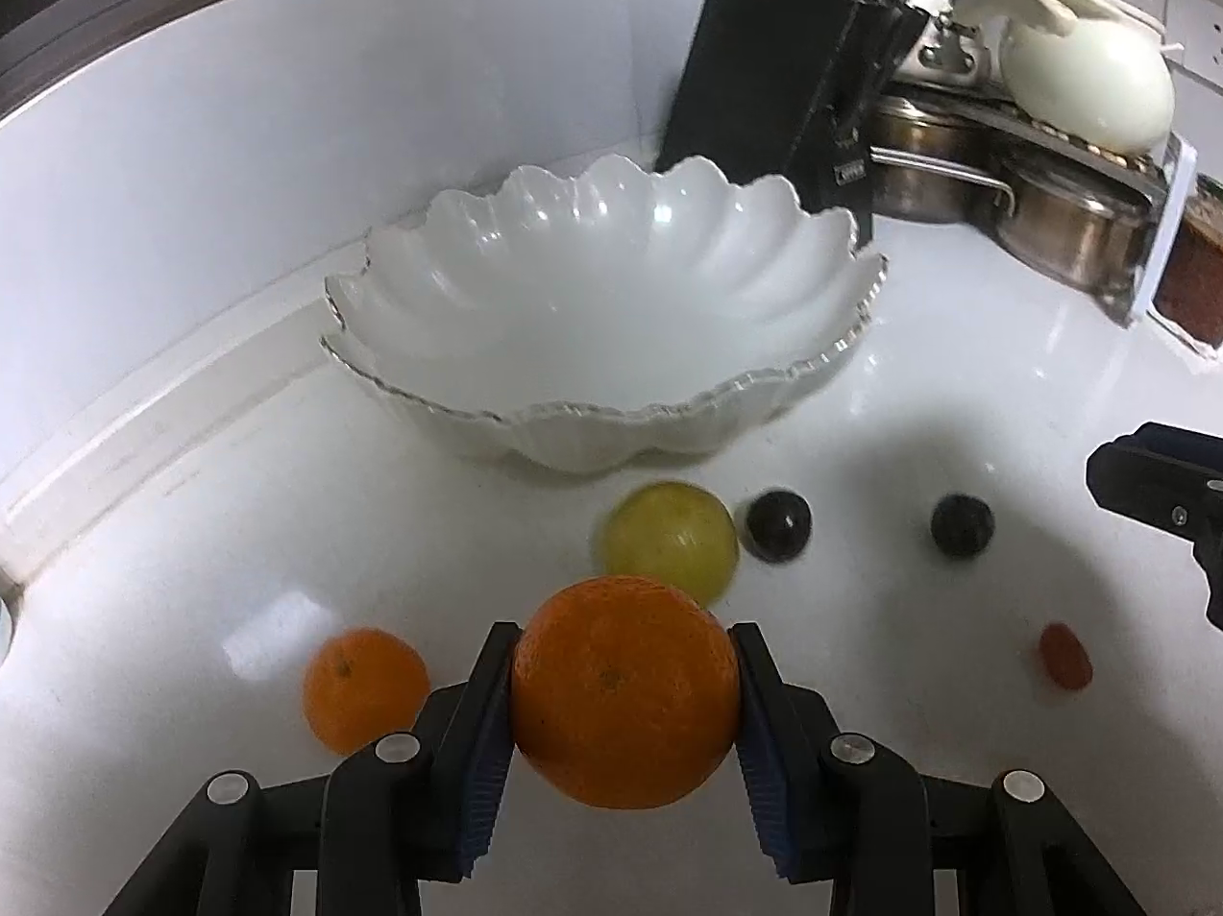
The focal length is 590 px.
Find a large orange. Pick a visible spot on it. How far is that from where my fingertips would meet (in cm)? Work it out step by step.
Where the fingertips would meet: pixel (622, 640), depth ≈ 13.1 cm
Large orange: pixel (622, 668), depth ≈ 9.3 cm
Ahead = object depth - fingertip depth = 9.3 - 13.1 = -3.8 cm
Right of the fingertips ≈ 0.0 cm
Down from the fingertips ≈ -0.5 cm
Straight-line distance = √(ahead² + right² + down²) = √((-3.8)² + 0.0² + (-0.5)²) = 3.8 cm
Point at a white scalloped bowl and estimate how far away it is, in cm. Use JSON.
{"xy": [611, 313], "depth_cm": 34.1}
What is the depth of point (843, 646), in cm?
20.0
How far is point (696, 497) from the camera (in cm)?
20.0
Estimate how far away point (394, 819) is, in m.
0.061
